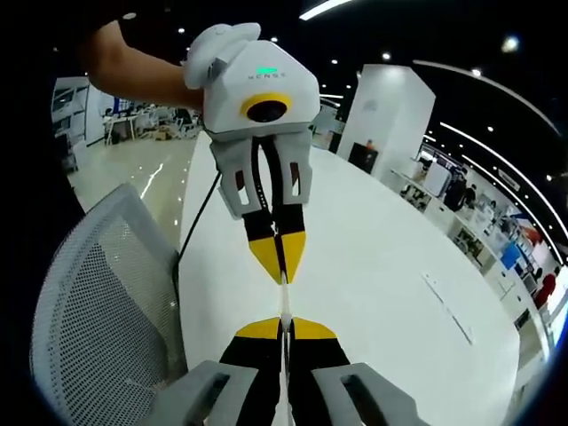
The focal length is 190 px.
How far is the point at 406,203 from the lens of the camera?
99.5cm

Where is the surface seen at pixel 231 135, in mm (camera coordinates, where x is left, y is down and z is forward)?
(42, -73, 131)

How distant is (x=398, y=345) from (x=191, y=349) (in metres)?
0.339

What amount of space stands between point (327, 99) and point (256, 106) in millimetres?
6119

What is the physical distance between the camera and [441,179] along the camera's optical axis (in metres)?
1.689

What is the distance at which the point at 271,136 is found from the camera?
145 millimetres

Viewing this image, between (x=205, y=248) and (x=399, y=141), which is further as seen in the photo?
(x=399, y=141)

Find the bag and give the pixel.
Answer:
(284,297)

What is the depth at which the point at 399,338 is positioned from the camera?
0.258 m

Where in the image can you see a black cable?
(200, 213)

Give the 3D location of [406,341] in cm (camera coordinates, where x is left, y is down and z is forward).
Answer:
(-23.5, 21.7, 25.2)

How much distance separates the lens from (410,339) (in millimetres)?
256

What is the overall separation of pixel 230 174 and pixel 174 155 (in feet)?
13.270

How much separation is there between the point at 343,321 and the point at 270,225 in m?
0.226

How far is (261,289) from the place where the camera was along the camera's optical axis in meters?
0.299

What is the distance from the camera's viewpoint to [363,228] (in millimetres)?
561

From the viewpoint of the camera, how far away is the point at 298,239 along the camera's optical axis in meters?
0.170

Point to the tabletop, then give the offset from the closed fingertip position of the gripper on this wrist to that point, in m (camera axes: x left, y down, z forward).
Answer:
(382, 266), offset (-0.241, 0.044, 0.297)

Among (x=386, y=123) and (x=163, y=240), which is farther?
(x=386, y=123)

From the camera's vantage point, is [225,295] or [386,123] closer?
[225,295]
